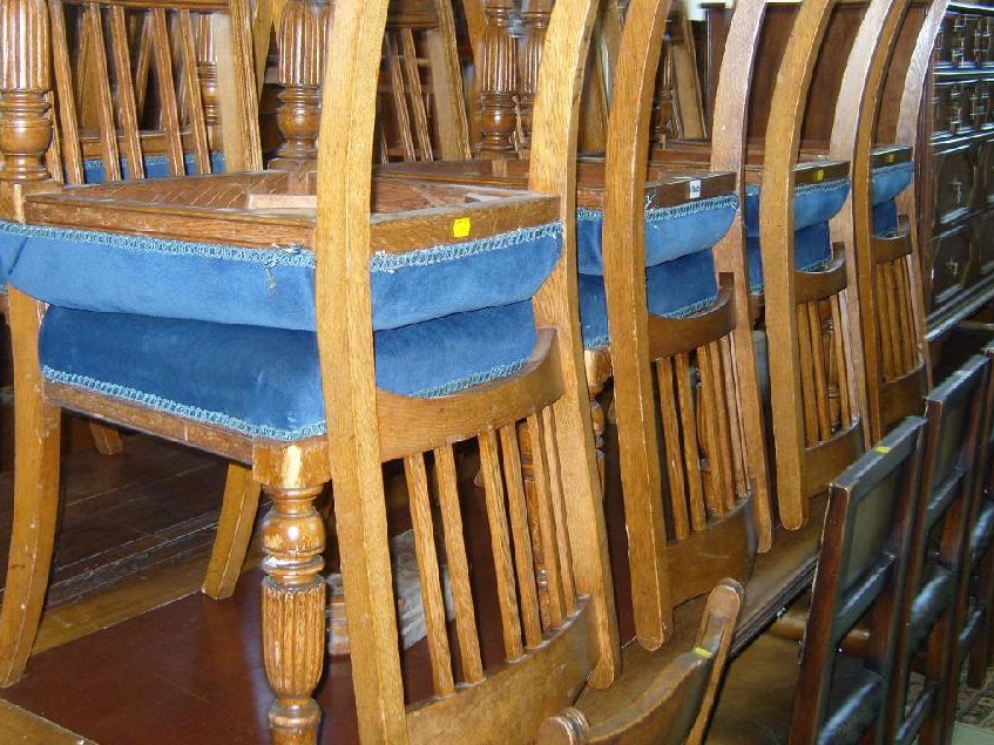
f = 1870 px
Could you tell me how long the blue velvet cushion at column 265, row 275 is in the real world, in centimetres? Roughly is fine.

54

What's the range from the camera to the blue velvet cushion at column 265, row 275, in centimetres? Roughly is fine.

179

